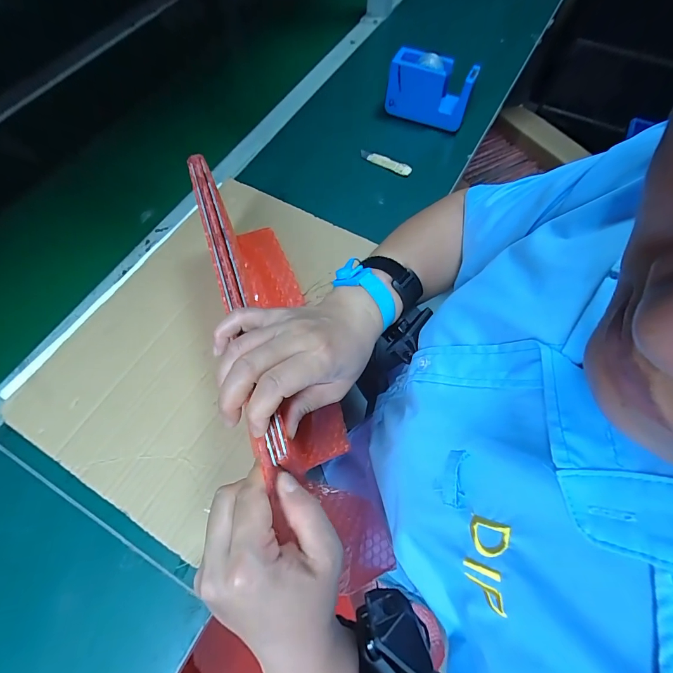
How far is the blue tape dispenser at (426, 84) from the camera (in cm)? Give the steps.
Edge pixels: (388, 74), (470, 98)
Real size: about 13.4 cm
Size in pixels = sqrt((470 - 388)^2 + (98 - 74)^2) = 85 px
Focal length: about 360 px
Distance from the camera = focal length * real size / size in pixels = 360 * 13.4 / 85 = 56.8 cm
